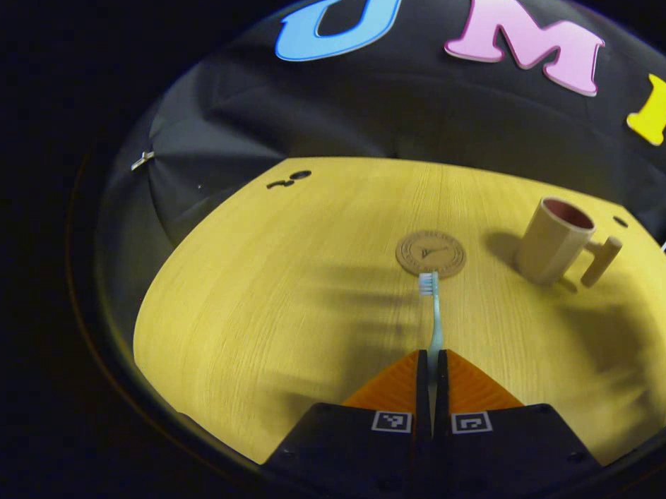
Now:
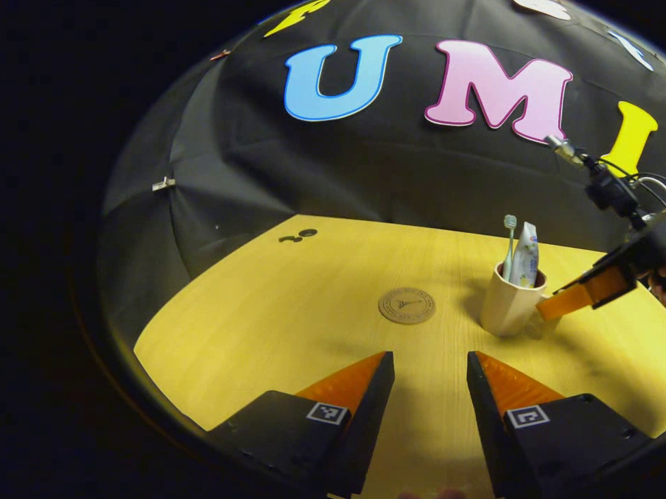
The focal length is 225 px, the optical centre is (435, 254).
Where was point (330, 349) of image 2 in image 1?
[343, 315]
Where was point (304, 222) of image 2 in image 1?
[296, 165]
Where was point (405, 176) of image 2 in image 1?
[417, 109]
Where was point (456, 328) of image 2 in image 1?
[493, 279]
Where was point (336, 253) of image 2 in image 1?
[337, 194]
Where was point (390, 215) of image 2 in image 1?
[395, 150]
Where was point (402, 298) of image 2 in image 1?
[424, 245]
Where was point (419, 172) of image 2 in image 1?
[434, 104]
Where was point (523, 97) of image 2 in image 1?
[556, 47]
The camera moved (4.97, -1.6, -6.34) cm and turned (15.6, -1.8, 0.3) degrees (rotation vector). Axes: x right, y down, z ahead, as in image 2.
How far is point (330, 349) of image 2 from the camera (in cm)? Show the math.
Same point in image 1: (343, 315)
Lens distortion: too large to triangulate
Depth by eye ≈ 24.1 cm
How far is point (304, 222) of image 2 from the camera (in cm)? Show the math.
Same point in image 1: (296, 165)
Lens distortion: too large to triangulate
Depth by eye ≈ 61.7 cm
